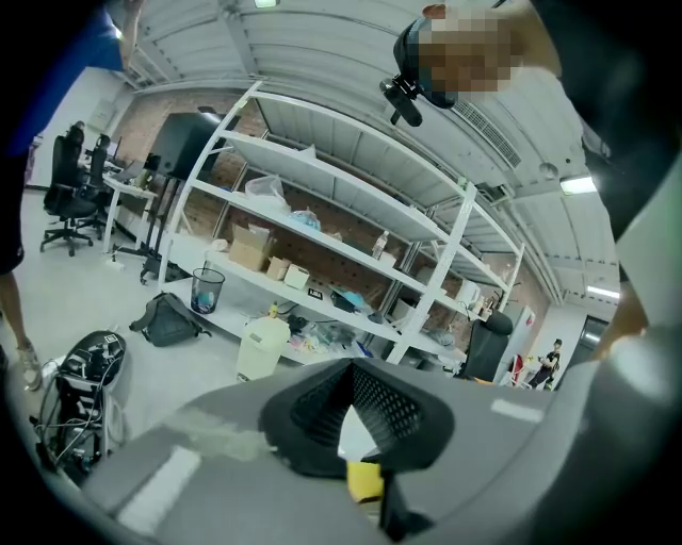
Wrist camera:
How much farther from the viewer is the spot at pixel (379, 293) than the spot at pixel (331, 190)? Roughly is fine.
48 cm
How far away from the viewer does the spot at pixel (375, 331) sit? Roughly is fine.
106 cm
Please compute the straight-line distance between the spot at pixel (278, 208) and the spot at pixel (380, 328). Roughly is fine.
110 cm
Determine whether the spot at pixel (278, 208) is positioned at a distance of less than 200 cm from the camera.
Yes
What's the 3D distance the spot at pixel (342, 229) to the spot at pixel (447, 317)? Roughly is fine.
173 cm
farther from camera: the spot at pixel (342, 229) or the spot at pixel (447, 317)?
The spot at pixel (447, 317)
